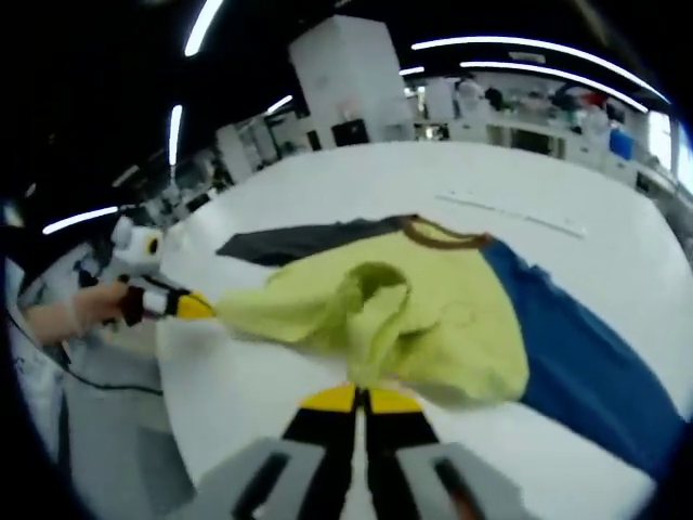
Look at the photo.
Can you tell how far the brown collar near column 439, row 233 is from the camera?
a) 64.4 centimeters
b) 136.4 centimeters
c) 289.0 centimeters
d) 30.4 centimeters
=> d)
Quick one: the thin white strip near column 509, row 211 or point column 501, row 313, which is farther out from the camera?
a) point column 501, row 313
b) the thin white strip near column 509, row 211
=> b)
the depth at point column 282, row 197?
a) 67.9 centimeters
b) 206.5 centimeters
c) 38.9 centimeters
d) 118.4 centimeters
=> a)
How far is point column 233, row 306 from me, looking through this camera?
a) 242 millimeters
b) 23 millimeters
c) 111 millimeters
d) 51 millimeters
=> a)
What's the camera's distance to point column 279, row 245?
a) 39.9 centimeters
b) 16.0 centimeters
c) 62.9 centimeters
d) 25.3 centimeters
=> a)
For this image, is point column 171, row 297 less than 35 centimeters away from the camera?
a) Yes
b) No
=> a)
